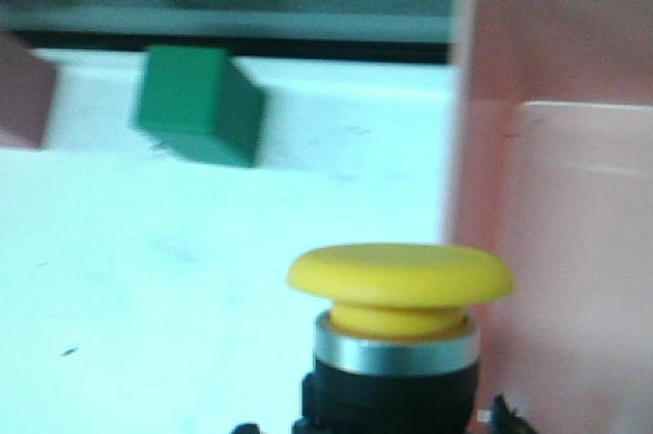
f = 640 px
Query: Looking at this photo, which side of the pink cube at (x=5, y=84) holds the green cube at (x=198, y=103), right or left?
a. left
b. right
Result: b
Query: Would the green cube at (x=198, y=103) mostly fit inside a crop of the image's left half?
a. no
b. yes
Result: b
